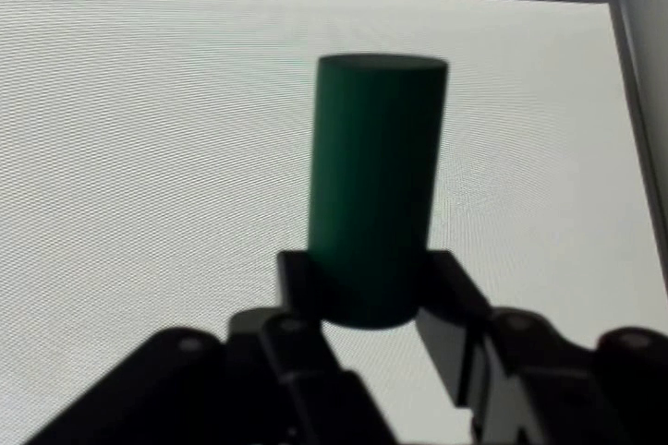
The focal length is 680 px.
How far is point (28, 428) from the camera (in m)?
0.587
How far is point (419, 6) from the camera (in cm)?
82.6
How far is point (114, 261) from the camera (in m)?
0.634
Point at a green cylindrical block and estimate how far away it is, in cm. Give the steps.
Location: (379, 89)
Edge pixels: (310, 186), (431, 195)
Apparent size = √((431 − 310)² + (195 − 186)²) = 121 px
Real size ≈ 2.6 cm
Distance from the camera = focal length × real size ÷ apparent size = 680 × 2.6 ÷ 121 = 14.6 cm
